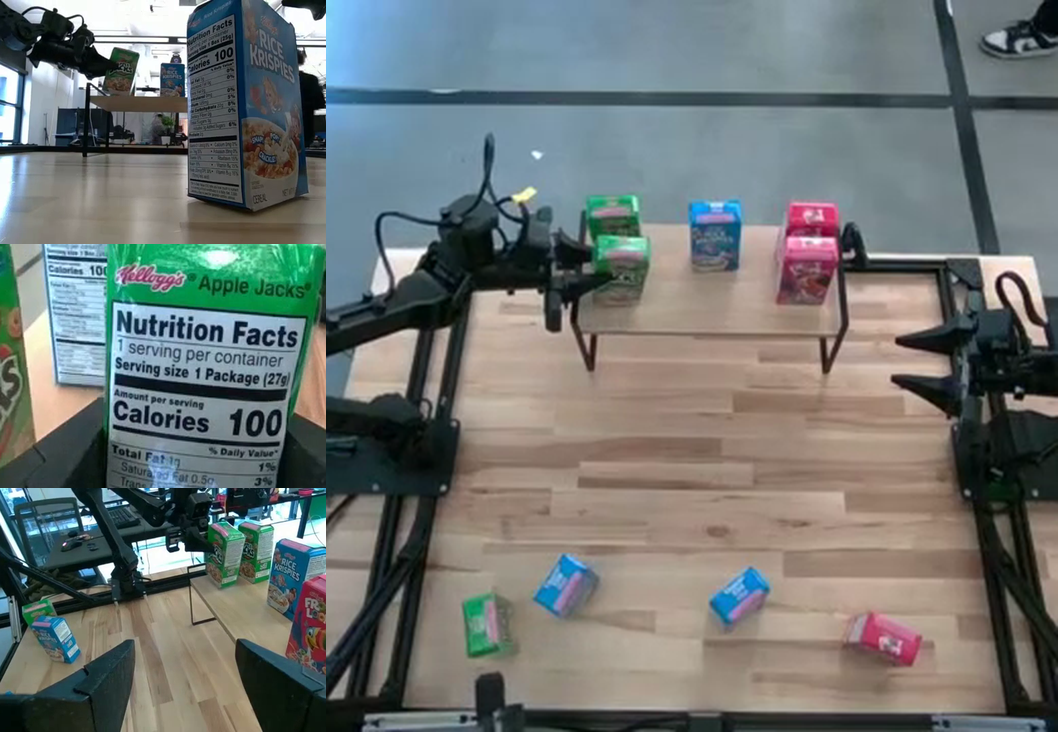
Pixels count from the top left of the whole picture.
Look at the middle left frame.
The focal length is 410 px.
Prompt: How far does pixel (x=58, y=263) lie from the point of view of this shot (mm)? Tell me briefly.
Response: Pixel (x=58, y=263) appears at a camera distance of 209 millimetres.

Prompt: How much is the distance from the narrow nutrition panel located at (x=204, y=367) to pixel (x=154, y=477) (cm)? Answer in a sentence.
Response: The actual distance between the narrow nutrition panel located at (x=204, y=367) and pixel (x=154, y=477) is close to 2.5 centimetres.

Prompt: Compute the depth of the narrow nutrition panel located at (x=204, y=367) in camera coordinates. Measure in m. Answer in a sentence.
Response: The camera is separated from the narrow nutrition panel located at (x=204, y=367) by 0.078 metres.

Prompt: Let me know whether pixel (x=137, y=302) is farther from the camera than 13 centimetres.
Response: no

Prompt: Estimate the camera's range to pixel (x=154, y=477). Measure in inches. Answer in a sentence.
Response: From where the picture was taken, pixel (x=154, y=477) is about 3.3 inches away.

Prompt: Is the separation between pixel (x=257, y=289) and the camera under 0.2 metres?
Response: yes

